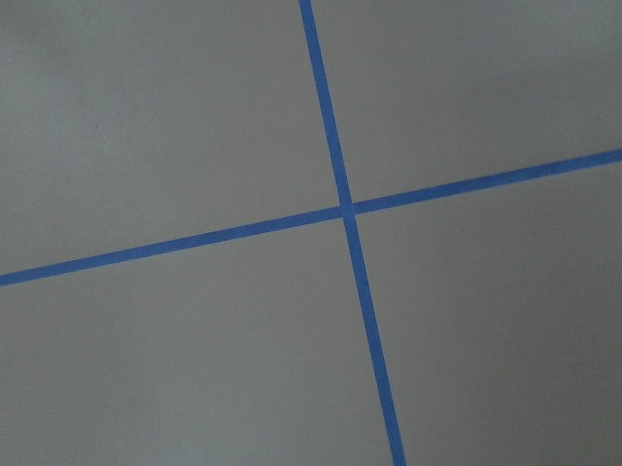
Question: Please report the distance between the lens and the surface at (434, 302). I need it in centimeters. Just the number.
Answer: 34.5

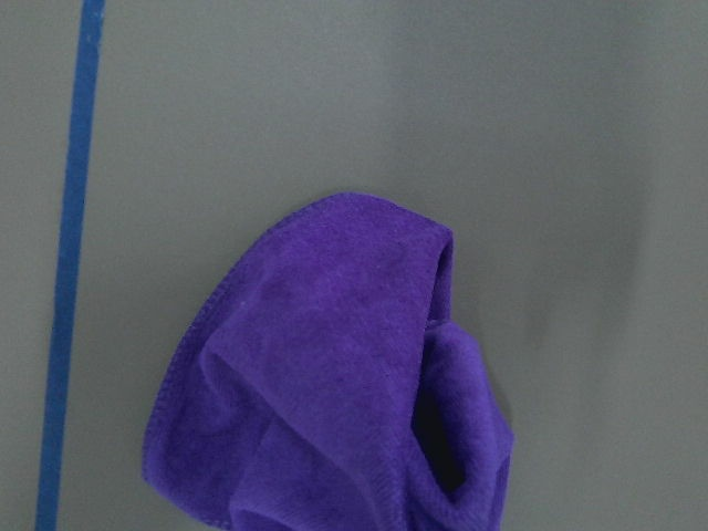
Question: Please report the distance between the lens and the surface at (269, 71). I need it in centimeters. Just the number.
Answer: 22.0

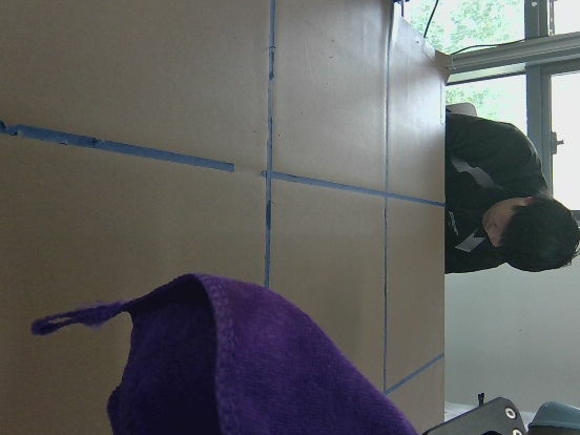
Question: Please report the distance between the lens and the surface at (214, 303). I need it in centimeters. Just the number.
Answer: 15.6

